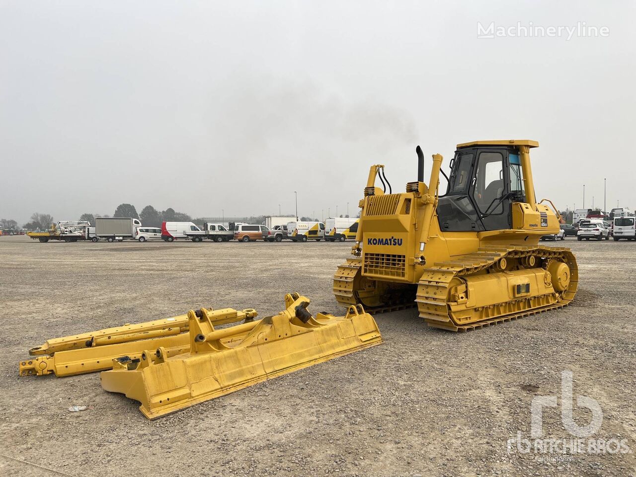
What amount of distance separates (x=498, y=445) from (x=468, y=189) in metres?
5.70

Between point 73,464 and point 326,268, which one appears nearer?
point 73,464

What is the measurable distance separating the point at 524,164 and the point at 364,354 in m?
5.62

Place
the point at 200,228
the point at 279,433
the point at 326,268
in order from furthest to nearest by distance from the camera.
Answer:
the point at 200,228 > the point at 326,268 > the point at 279,433

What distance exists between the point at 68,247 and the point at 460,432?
41.8 m

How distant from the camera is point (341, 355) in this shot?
585cm

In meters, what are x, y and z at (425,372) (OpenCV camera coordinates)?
(1.30, 1.62, 5.25)

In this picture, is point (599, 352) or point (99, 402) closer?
point (99, 402)

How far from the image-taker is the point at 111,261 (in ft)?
75.5

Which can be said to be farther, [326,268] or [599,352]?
[326,268]

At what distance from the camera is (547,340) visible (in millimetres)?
6547

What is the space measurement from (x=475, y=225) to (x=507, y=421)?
4.96 m

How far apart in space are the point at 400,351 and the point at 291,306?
68.3 inches

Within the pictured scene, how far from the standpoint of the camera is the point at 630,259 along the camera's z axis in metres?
19.5

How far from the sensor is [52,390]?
4.94m

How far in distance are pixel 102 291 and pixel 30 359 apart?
23.0 feet

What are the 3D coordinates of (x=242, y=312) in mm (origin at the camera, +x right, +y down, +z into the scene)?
(-1209, 1193, 6961)

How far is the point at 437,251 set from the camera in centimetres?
764

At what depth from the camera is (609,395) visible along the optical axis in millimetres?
4477

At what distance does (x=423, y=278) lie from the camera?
7.16 m

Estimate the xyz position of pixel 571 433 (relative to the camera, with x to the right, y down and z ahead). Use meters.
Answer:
(2.18, 1.67, 3.72)

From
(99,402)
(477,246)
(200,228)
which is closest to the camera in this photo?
(99,402)

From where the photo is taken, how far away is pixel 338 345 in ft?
19.4
